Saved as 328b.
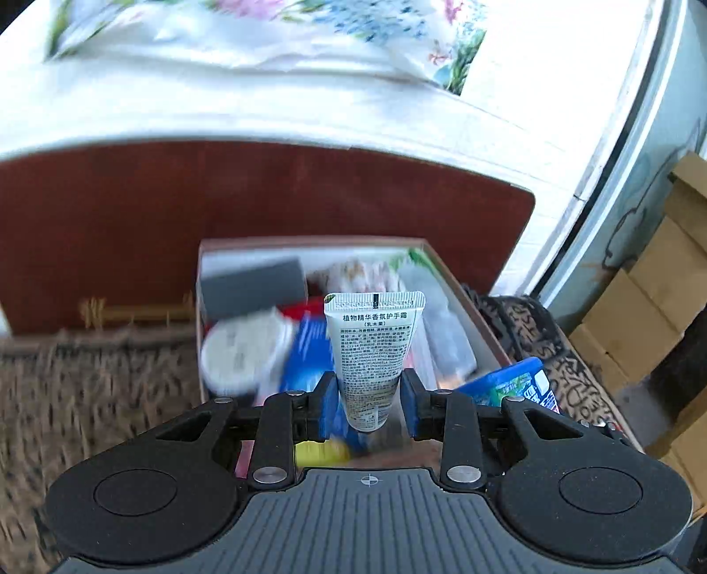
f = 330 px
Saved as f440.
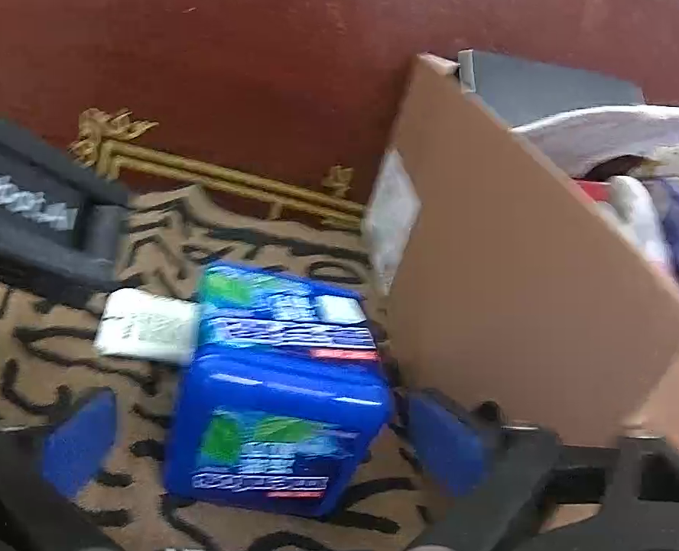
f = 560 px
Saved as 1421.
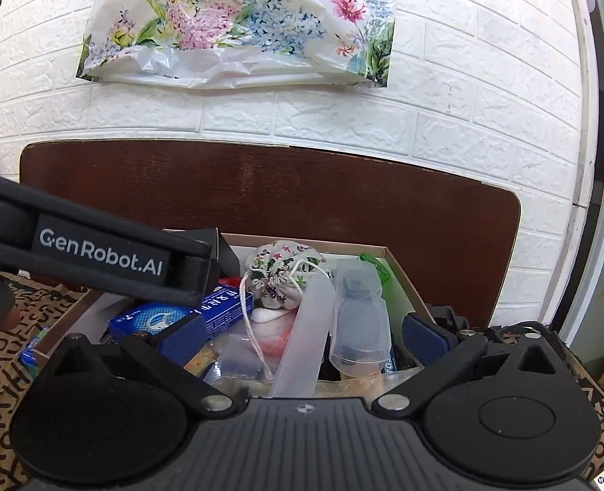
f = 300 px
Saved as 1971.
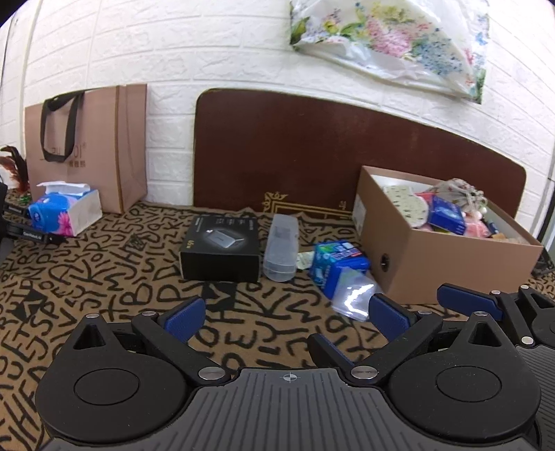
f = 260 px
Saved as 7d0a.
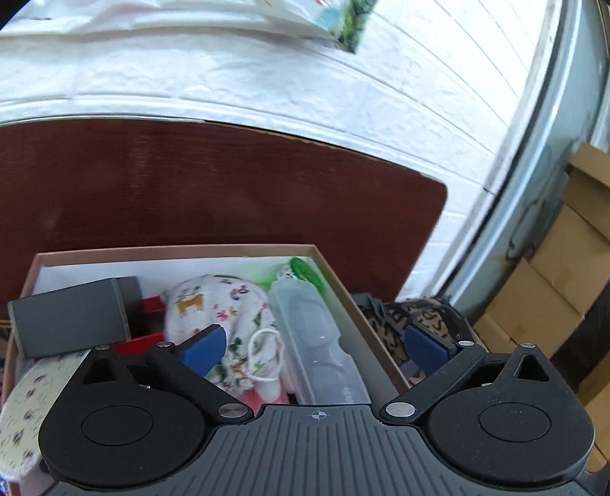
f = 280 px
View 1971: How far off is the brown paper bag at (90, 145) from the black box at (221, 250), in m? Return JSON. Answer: {"answer_m": 0.358}
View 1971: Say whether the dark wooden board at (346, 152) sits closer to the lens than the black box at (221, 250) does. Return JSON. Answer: {"answer": false}
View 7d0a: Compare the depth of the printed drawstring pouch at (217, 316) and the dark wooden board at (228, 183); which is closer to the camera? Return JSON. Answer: {"answer": "printed drawstring pouch"}
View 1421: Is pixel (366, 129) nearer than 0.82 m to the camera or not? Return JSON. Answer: {"answer": true}
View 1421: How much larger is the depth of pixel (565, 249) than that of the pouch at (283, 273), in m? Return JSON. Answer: {"answer_m": 0.213}
